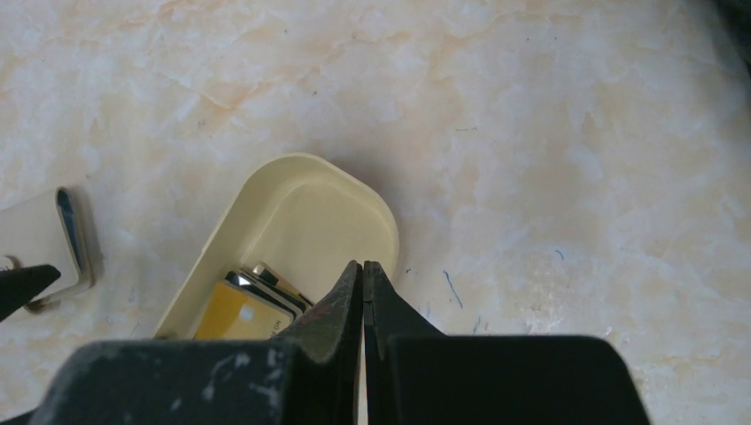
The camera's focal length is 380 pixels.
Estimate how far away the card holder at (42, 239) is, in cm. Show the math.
Physical span ≈ 4.9 cm
Opposite edges: (15, 263), (82, 235)
Span in pixels = √((82 − 15)² + (263 − 235)²) = 73 px
Depth = focal length × physical span ÷ span in pixels = 380 × 4.9 ÷ 73 = 25.5 cm
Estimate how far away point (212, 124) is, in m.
0.274
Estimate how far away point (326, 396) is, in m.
0.049
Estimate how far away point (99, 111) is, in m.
0.292
